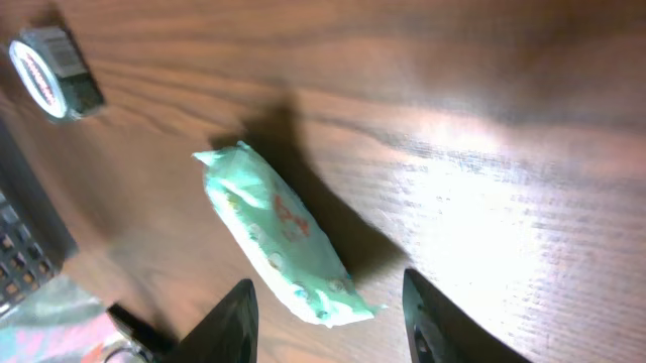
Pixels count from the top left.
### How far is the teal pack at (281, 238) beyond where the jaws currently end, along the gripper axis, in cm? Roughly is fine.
5 centimeters from the fingertips.

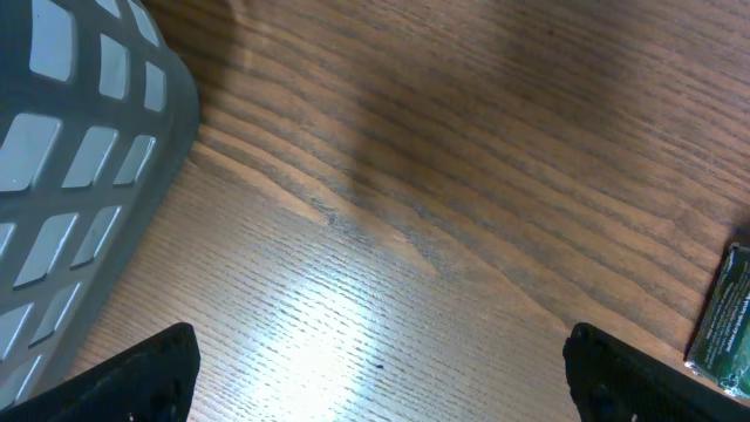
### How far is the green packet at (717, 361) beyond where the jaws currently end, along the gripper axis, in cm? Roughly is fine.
5 centimeters from the fingertips.

